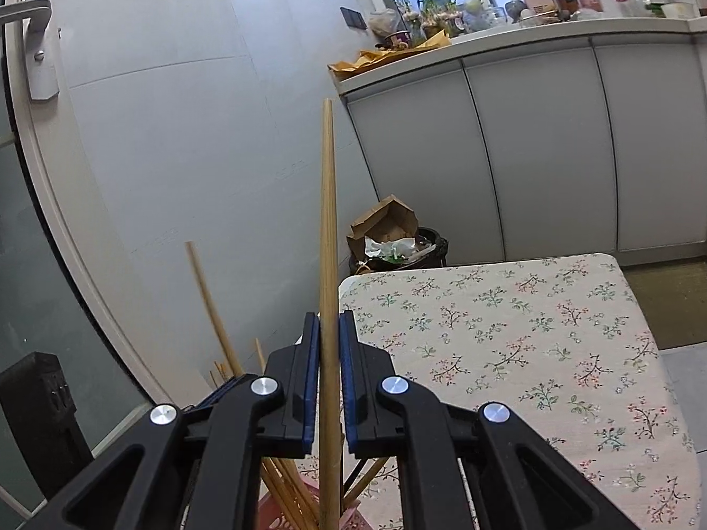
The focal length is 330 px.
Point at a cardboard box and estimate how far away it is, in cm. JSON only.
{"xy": [390, 221], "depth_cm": 97.4}
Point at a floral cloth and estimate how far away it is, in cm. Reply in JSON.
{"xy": [551, 337], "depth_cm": 36.6}
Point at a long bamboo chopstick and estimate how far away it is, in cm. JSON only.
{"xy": [328, 314], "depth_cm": 11.6}
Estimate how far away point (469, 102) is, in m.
0.808
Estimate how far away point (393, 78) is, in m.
0.886
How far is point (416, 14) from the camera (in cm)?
120.6
